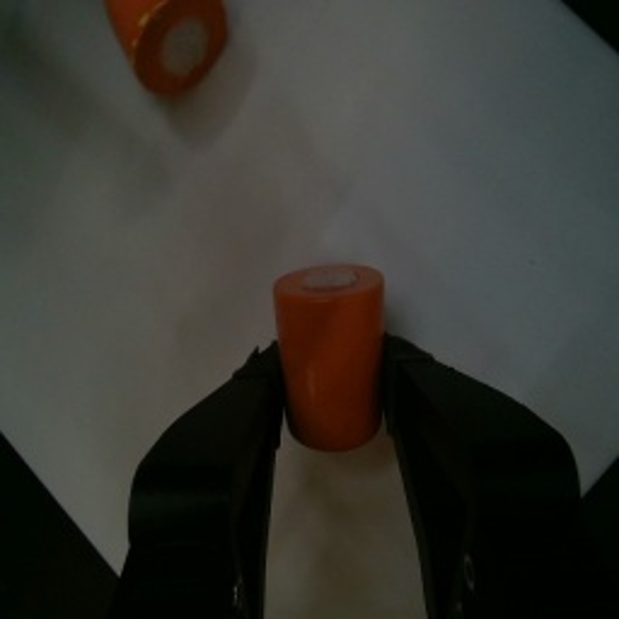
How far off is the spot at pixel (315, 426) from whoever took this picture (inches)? 4.5 in
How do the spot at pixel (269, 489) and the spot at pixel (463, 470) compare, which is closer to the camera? the spot at pixel (463, 470)
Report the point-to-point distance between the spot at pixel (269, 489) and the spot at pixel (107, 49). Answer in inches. 6.1 in
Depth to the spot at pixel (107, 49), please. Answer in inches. 6.5 in
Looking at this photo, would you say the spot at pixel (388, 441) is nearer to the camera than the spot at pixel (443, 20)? no
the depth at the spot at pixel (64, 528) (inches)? 8.1 in
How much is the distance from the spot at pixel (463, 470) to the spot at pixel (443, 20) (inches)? 4.6 in
